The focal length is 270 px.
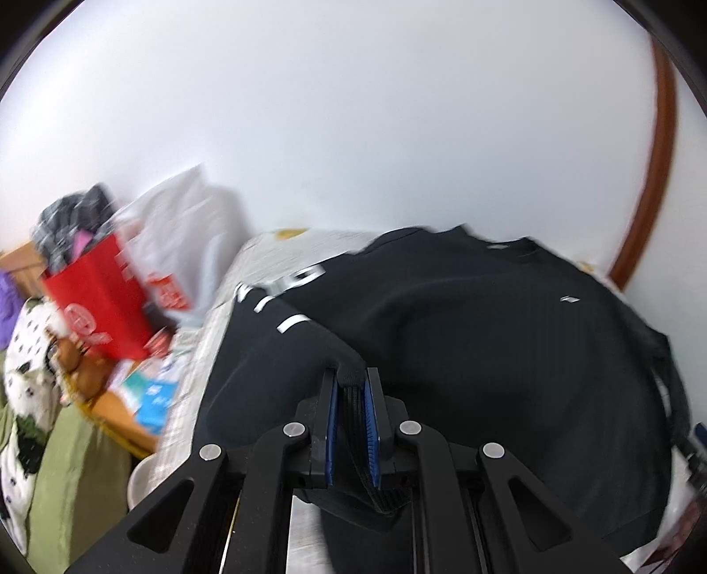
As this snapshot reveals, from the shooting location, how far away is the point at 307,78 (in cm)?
32.4

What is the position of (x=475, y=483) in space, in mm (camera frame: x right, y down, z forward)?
(38, 53, 62)

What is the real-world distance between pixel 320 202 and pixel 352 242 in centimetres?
10.0

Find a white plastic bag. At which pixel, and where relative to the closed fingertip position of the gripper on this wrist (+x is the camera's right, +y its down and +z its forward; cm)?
[185, 230], offset (-27.5, -16.3, 25.8)

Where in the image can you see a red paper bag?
(100, 300)

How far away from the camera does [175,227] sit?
373 millimetres

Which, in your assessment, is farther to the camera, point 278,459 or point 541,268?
point 541,268

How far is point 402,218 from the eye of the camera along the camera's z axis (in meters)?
0.50

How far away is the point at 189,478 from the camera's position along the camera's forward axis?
5.4 cm

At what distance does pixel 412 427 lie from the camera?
7.8 centimetres

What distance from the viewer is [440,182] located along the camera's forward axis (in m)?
0.44

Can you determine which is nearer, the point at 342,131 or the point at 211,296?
the point at 342,131

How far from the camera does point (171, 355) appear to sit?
0.47 meters

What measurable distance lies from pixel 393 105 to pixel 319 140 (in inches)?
5.50

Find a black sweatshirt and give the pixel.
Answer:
[486,335]

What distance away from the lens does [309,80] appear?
32.5 cm

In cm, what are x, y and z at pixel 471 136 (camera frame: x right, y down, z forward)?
(21.9, -30.2, 37.8)

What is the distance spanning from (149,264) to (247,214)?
0.22 metres

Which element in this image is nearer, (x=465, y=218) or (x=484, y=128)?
(x=484, y=128)

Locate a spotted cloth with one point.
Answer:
[26,353]
